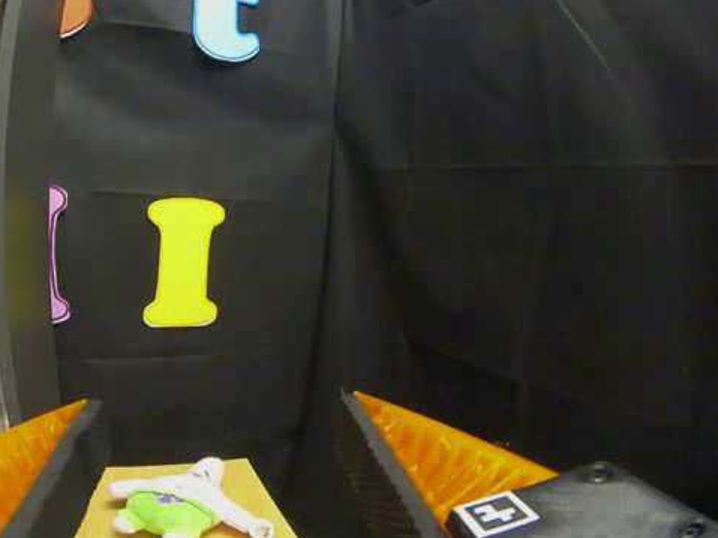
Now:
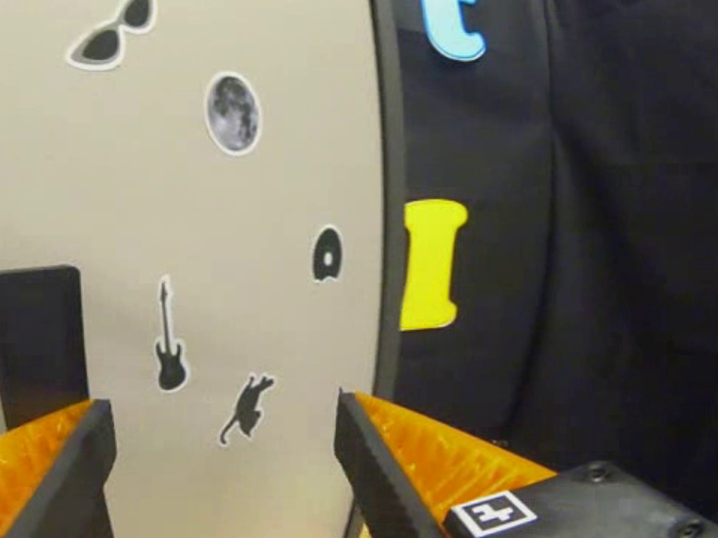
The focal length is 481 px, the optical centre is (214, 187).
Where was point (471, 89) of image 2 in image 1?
[240, 89]
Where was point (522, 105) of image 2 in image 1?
[303, 107]
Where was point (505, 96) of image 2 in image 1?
[285, 98]
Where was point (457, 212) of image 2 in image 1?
[215, 211]
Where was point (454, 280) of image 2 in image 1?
[212, 279]
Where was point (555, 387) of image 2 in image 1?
[339, 391]
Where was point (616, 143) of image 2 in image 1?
[394, 145]
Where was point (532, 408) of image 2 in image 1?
[320, 411]
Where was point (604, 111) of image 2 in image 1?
[385, 113]
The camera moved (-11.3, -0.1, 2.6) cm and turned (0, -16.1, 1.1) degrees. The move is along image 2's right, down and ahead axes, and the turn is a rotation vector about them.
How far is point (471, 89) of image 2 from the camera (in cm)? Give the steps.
Match in image 1: (240, 89)
Lens distortion: too large to triangulate
Depth by eye ≈ 46.1 cm
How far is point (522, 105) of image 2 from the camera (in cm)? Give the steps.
Match in image 1: (303, 107)
Lens distortion: too large to triangulate
Depth by eye ≈ 46.7 cm
